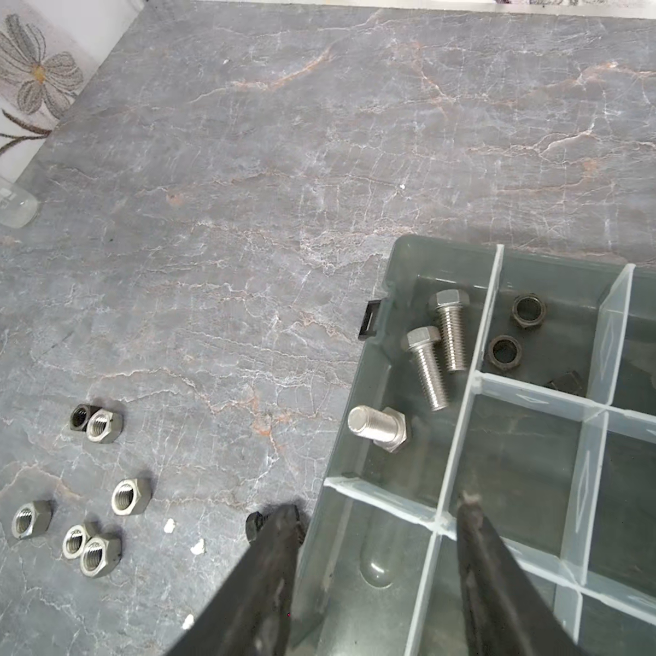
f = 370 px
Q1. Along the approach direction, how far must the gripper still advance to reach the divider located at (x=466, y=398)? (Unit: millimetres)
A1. 91 millimetres

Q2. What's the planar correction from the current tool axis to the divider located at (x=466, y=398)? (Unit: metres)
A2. Right 0.049 metres, then down 0.031 metres

